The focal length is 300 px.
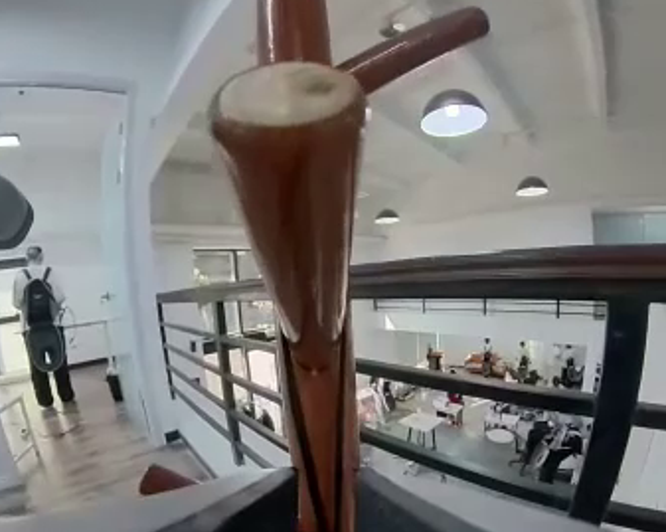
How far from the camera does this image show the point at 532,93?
150.21 inches

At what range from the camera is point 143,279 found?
1720 millimetres

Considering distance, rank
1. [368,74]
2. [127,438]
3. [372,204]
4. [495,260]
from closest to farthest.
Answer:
[368,74] → [495,260] → [127,438] → [372,204]

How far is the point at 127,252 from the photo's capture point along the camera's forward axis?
5.489 ft

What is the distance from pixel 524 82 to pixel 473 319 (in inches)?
169.60

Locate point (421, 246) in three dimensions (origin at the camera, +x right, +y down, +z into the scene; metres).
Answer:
(1.963, -0.467, 6.576)

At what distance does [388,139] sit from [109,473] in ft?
19.24

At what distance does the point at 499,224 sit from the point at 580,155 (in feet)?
6.31

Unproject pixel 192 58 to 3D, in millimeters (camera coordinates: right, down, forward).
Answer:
(-706, -1106, 1369)

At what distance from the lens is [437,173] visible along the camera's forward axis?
622.3cm

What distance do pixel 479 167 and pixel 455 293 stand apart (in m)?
6.02

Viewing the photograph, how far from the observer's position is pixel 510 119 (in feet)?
14.63

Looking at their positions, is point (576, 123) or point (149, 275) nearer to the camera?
point (149, 275)

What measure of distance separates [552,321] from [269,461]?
5636mm

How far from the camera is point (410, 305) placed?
22.284 ft

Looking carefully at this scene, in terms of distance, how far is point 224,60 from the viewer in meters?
1.42

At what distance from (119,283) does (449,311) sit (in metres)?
5.93

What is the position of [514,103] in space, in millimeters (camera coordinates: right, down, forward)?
(2758, -2591, 4107)

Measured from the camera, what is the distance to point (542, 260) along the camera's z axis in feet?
1.29

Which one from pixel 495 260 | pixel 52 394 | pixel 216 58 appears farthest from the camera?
pixel 52 394

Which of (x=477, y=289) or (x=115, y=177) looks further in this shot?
(x=115, y=177)

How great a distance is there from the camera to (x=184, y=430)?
165.9 centimetres

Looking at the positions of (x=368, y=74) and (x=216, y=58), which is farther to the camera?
(x=216, y=58)
